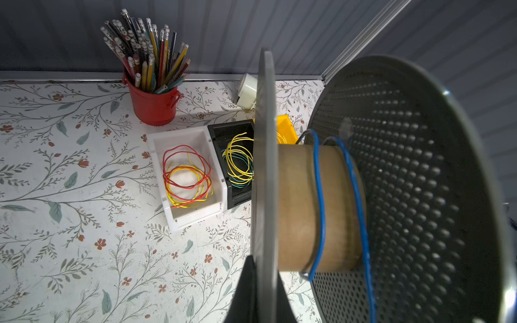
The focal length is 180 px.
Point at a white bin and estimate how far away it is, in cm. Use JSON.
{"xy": [194, 137], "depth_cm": 40.6}
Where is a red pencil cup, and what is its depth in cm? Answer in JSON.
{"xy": [153, 106], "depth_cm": 37.6}
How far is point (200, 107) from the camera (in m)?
0.51
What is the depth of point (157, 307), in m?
0.33
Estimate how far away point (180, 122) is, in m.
0.47
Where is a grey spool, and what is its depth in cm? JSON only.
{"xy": [397, 126], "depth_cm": 8.4}
